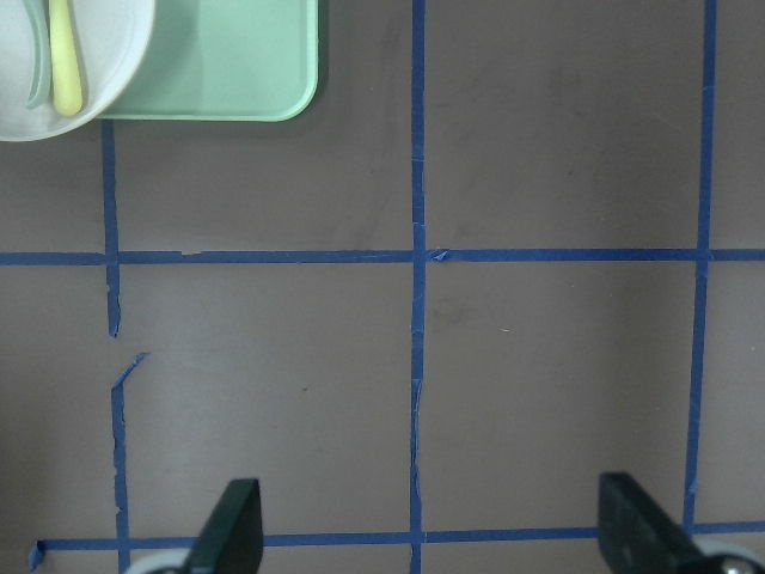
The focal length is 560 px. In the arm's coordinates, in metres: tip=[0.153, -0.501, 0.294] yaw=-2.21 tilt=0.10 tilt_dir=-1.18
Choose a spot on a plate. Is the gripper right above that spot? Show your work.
Plate: at (112, 29)
Where the gripper would land: (385, 352)
Gap right in the picture ~ -0.204 m
Gap up in the picture ~ 0.257 m
Picture right, in the arm's axes = (cos(yaw), sin(yaw)) = (cos(-2.21), sin(-2.21)) = (-0.597, -0.803)
Picture up, in the arm's axes = (-sin(yaw), cos(yaw)) = (0.803, -0.597)
Move = gap right * picture right + gap up * picture up = -0.204 * (-0.597, -0.803) + 0.257 * (0.803, -0.597) = (0.328, 0.010) m
Goal = tip + move = (0.153, -0.501) + (0.328, 0.010) = (0.481, -0.491) m
Length of the move = sqrt(0.328**2 + 0.010**2) = 0.328 m
Lined up (within 0.02 m)? 0.328 >= 0.02, so no
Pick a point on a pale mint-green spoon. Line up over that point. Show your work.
Pale mint-green spoon: at (41, 77)
Where the gripper would land: (385, 352)
Gap right in the picture ~ -0.259 m
Gap up in the picture ~ 0.220 m
Picture right, in the arm's axes = (cos(yaw), sin(yaw)) = (cos(-2.21), sin(-2.21)) = (-0.597, -0.803)
Picture up, in the arm's axes = (-sin(yaw), cos(yaw)) = (0.803, -0.597)
Move = gap right * picture right + gap up * picture up = -0.259 * (-0.597, -0.803) + 0.220 * (0.803, -0.597) = (0.331, 0.077) m
Goal = tip + move = (0.153, -0.501) + (0.331, 0.077) = (0.484, -0.424) m
Length of the move = sqrt(0.331**2 + 0.077**2) = 0.340 m
Lined up already (within 0.02 m)? 0.340 >= 0.02, so no
